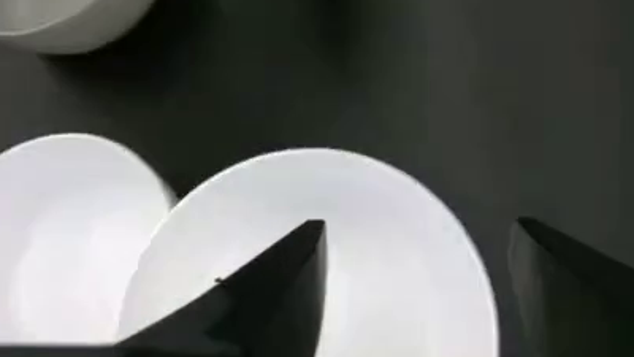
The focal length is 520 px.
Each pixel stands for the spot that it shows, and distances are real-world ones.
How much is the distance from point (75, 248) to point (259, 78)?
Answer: 16.6 cm
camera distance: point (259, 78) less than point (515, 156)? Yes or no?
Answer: no
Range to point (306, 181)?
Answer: 25.6 cm
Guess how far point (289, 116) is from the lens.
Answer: 37.0 cm
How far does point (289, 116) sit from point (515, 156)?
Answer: 16.0 cm
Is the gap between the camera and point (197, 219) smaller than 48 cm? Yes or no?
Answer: yes
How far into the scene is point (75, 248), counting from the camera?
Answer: 31.4 cm
